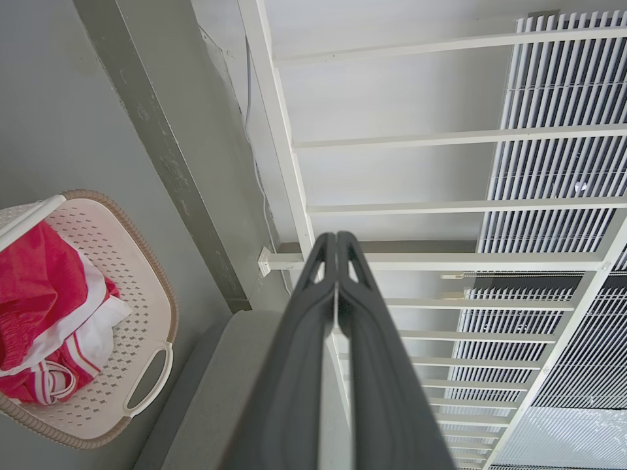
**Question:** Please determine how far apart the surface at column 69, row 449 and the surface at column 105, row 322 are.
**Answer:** 19.4 cm.

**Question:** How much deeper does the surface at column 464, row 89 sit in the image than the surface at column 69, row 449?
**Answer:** 36.8 cm.

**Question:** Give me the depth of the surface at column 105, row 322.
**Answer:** 49.8 cm.

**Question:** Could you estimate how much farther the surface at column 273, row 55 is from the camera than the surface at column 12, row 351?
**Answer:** 28.8 cm.

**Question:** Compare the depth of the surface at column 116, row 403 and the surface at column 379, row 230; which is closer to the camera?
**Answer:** The surface at column 116, row 403.

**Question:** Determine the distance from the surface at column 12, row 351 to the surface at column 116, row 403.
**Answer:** 14.9 cm.

